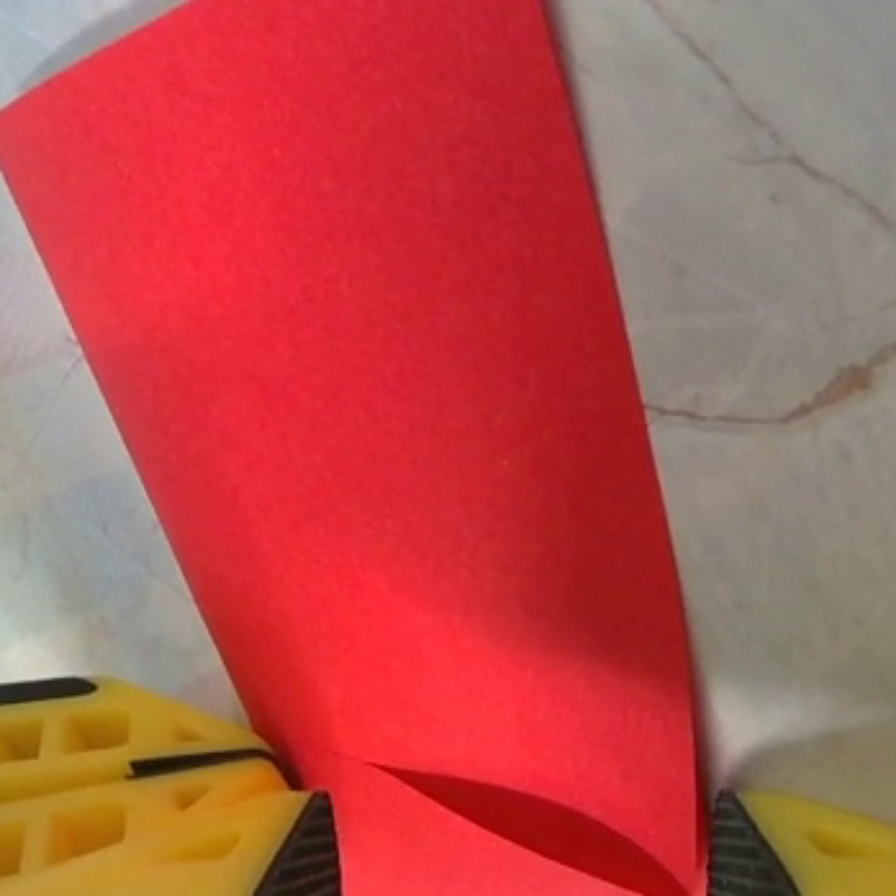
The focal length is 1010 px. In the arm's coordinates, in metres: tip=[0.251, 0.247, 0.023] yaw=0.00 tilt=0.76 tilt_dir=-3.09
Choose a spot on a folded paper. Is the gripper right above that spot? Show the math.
Folded paper: pixel (365, 355)
Going straight down, the gripper lands at: (611, 766)
Gap right in the image ≈ -0.033 m
Gap up in the image ≈ 0.035 m
Image right, in the arm's axes = (cos(yaw), sin(yaw)) = (cos(0.00), sin(0.00)) = (1.000, 0.000)
Image up, in the arm's axes = (-sin(yaw), cos(yaw)) = (0.000, 1.000)
Move = gap right · image right + gap up · image up = -0.033 · (1.000, 0.000) + 0.035 · (0.000, 1.000) = (-0.033, 0.035) m
New position = tip + move = (0.251, 0.247) + (-0.033, 0.035) = (0.218, 0.282) m
Length of the move = √((-0.033)² + 0.035²) = 0.048 m
Lined up (within 0.02 m)? 0.048 ≥ 0.02, so no
